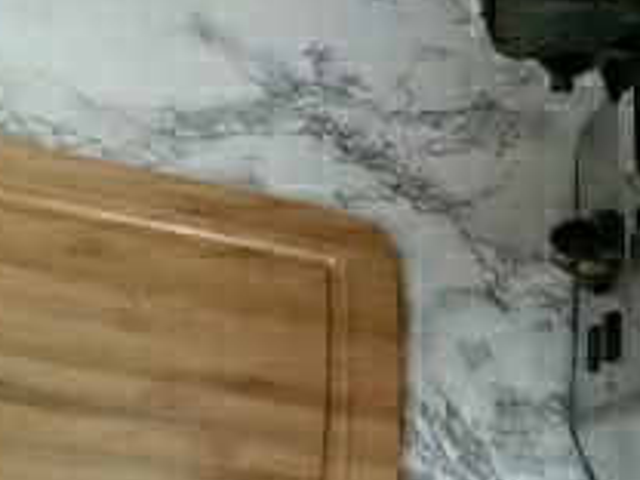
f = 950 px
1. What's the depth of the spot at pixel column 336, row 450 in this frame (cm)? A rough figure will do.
Looking through the camera, the spot at pixel column 336, row 450 is about 32 centimetres away.
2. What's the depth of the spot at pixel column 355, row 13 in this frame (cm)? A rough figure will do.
Looking through the camera, the spot at pixel column 355, row 13 is about 39 centimetres away.
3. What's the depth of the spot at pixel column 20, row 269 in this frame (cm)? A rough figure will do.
Looking through the camera, the spot at pixel column 20, row 269 is about 33 centimetres away.
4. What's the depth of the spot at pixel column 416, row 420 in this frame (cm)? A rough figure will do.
Looking through the camera, the spot at pixel column 416, row 420 is about 34 centimetres away.
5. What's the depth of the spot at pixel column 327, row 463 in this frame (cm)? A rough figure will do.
Looking through the camera, the spot at pixel column 327, row 463 is about 32 centimetres away.
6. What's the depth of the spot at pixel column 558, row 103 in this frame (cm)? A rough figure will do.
Looking through the camera, the spot at pixel column 558, row 103 is about 39 centimetres away.
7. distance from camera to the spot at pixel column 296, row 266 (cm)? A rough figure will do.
Looking through the camera, the spot at pixel column 296, row 266 is about 34 centimetres away.
